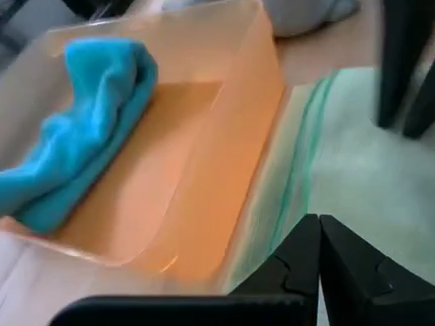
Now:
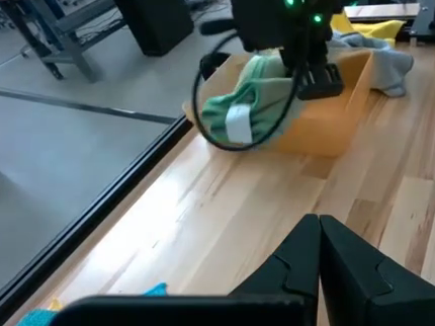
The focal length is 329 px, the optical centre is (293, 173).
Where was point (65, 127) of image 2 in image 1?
hidden
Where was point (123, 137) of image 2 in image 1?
hidden
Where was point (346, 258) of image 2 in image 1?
on the gripper
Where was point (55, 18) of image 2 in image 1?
out of view
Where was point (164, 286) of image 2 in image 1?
out of view
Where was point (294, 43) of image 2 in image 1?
moved
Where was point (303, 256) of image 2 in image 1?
on the gripper
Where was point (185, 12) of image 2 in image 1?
out of view
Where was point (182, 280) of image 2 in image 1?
out of view
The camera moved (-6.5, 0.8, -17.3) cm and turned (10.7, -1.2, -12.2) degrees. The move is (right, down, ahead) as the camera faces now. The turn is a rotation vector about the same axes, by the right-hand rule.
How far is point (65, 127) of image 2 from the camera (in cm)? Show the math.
Same point in image 1: hidden, so can't triangulate
Depth by eye ≈ 258.2 cm
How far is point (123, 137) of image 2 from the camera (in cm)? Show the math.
Same point in image 1: hidden, so can't triangulate
Depth by eye ≈ 229.6 cm
